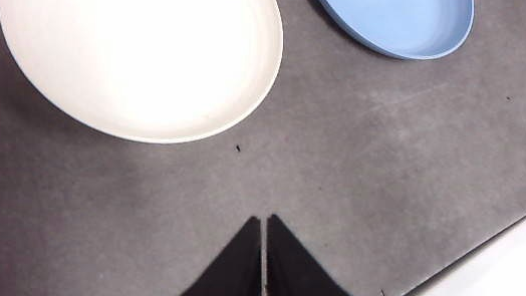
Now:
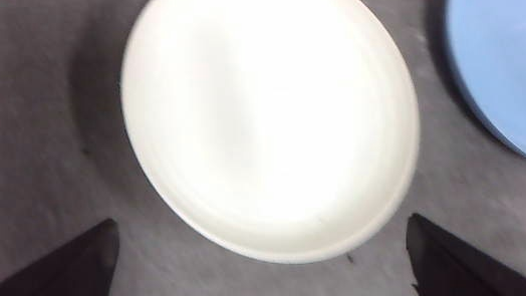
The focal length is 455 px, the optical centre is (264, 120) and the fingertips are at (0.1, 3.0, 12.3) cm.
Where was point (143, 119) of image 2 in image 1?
[23, 39]
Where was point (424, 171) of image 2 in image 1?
[298, 74]
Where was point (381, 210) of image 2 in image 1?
[257, 99]
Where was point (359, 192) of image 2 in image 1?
[239, 89]
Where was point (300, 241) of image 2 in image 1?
[186, 130]
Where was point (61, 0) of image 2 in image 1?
out of view
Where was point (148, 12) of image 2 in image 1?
out of view
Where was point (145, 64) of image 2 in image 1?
out of view
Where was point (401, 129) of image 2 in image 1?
[270, 37]
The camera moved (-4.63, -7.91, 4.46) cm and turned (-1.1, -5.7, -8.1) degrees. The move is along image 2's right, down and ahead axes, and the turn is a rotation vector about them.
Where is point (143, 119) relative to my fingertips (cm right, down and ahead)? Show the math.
Match in image 1: (23, 39)
Lens distortion: small
Without the rotation = (23, 39) rotated by (1.1, 5.7, 8.1) degrees = (91, 5)
Disparity in y = 5 - 119 = -114 px
Pixels from centre = 5 - 120 = -115 px
Depth = (focal length · move down - pixels from centre · move ahead) / disparity = (455 · (-7.91) - (-115) · 4.46) / (-114) = (-3599.05 - (-512.9)) / (-114) = -3086.15 / (-114) = 27.1 cm
Right of the camera = (x - centre x) · depth / focal length = (143 - 264) · 27.1 / 455 = -7.2 cm
Down from the camera = (y - centre y) · depth / focal length = (119 - 120) · 27.1 / 455 = -0.1 cm
Offset = (right, down, depth) - fingertips = (-7.2, -0.1, 27.1) - (0.1, 3.0, 12.3) = (-7.3, -3.1, 14.8) cm
Between the fingers? no
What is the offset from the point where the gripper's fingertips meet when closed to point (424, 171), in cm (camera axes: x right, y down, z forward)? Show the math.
Match in image 1: (298, 74)
Lens distortion: small
Without the rotation = (298, 74) rotated by (1.1, 5.7, 8.1) degrees = (351, 73)
Disparity in y = 73 - 171 = -98 px
Pixels from centre = 73 - 120 = -47 px
Depth = (focal length · move down - pixels from centre · move ahead) / disparity = (455 · (-7.91) - (-47) · 4.46) / (-98) = (-3599.05 - (-209.62)) / (-98) = -3389.43 / (-98) = 34.6 cm
Right of the camera = (x - centre x) · depth / focal length = (424 - 264) · 34.6 / 455 = 12.2 cm
Down from the camera = (y - centre y) · depth / focal length = (171 - 120) · 34.6 / 455 = 3.9 cm
Offset = (right, down, depth) - fingertips = (12.2, 3.9, 34.6) - (0.1, 3.0, 12.3) = (12.1, 0.9, 22.3) cm
Between the fingers? no
